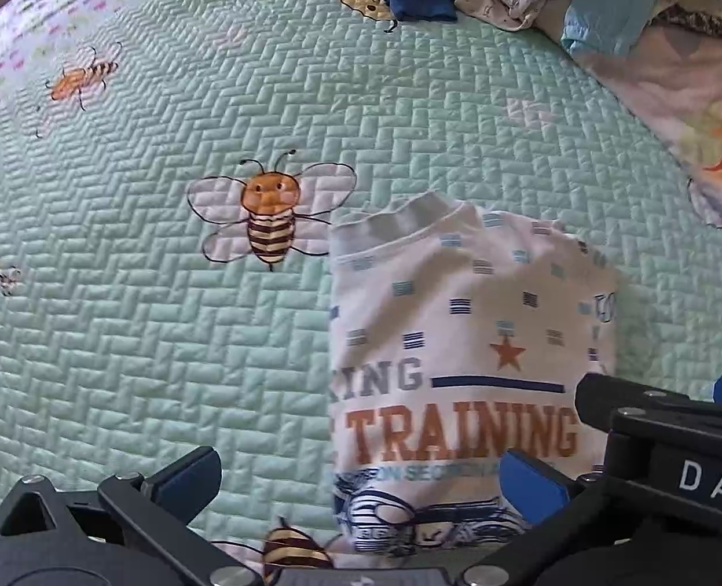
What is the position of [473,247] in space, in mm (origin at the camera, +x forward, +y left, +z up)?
(287, -76, 32)

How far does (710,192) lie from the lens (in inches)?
13.37

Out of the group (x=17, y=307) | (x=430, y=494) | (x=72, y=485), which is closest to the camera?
(x=430, y=494)

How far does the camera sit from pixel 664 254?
1.058 ft

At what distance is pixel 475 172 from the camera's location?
1.169 feet

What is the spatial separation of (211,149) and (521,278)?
30.0cm

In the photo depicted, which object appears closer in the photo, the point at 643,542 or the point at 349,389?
the point at 643,542

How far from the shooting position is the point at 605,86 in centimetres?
40.0

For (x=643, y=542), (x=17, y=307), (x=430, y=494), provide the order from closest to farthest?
(x=643, y=542), (x=430, y=494), (x=17, y=307)

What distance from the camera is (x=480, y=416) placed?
244 mm

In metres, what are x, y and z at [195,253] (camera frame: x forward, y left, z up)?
(0.342, 0.138, 0.036)

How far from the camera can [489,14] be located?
442mm

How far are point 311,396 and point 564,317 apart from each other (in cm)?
18.9

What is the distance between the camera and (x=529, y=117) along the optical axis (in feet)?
1.26

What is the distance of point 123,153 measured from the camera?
391 millimetres

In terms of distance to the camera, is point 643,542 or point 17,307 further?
point 17,307

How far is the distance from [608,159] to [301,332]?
0.33m

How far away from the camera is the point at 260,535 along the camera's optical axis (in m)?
0.26

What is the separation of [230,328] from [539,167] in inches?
11.74

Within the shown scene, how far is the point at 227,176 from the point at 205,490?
30.8cm

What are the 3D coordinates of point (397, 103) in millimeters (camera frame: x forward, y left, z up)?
(396, -35, 188)

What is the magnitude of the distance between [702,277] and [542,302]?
0.650 ft

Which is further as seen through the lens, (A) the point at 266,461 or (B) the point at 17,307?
(B) the point at 17,307
